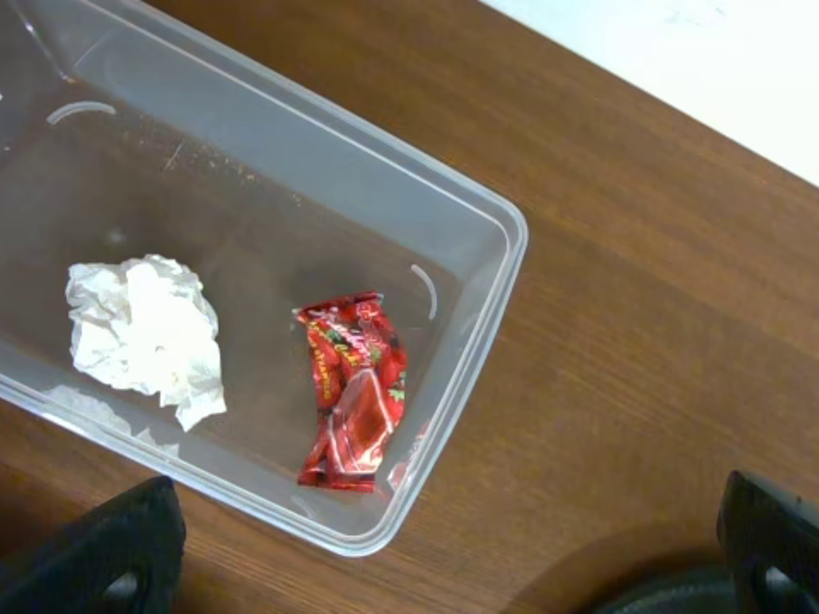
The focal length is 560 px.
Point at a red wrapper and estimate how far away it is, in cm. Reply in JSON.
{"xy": [357, 352], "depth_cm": 32.1}
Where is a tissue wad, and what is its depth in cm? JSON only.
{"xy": [144, 348], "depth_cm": 29.5}
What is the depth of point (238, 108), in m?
0.314
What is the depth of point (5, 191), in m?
0.330
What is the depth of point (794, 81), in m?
0.394
